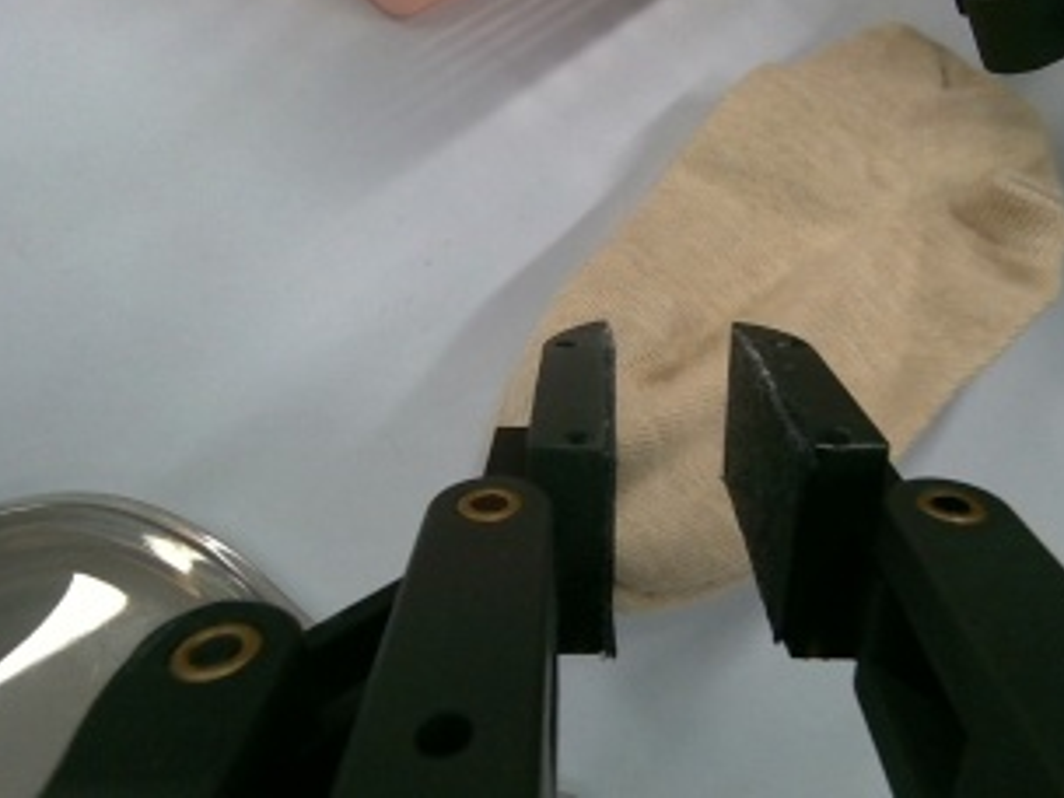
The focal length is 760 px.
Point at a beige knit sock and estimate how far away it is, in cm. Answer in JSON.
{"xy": [855, 222], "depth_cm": 17.7}
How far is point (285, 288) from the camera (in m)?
0.147
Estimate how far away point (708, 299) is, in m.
0.162
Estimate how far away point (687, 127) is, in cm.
19.2
